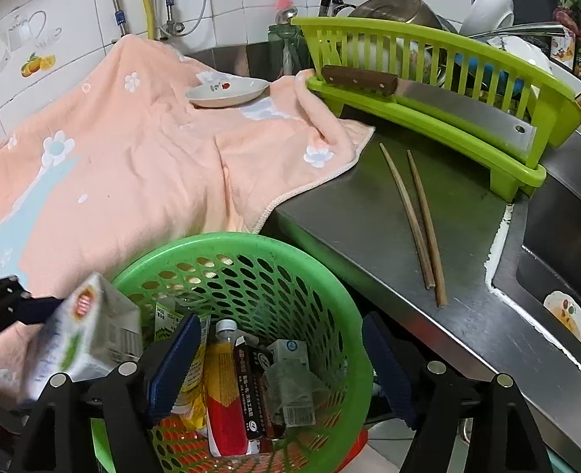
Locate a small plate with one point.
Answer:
(229, 93)

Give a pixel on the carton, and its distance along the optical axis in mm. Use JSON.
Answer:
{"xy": [84, 333], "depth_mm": 96}

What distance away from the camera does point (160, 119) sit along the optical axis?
1.457 feet

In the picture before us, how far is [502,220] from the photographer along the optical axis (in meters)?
0.233

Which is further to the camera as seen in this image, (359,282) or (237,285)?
(237,285)

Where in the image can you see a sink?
[571,256]

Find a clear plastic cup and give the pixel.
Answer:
(289,384)

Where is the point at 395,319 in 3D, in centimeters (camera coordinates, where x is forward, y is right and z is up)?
(19.5, 8.6, -6.7)

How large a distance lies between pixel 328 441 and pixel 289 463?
0.173 feet

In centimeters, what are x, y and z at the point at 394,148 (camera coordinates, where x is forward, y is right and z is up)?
(33.5, 14.6, 12.4)

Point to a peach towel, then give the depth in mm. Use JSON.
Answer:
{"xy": [131, 170], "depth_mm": 315}

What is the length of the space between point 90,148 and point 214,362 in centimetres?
50.8

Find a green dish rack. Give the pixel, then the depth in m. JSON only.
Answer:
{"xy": [443, 85], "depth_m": 0.242}

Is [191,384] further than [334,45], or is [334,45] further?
[334,45]

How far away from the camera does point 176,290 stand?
28.7 centimetres

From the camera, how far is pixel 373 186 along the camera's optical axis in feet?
0.893

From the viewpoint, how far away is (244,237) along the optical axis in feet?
0.879

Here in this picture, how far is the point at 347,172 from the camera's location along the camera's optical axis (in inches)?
11.45

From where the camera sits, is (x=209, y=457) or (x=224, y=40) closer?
(x=209, y=457)

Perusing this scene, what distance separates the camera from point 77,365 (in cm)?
8.2

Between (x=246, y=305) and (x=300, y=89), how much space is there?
1.100ft

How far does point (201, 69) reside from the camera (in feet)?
1.769

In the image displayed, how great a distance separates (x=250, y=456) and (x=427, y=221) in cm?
28.8
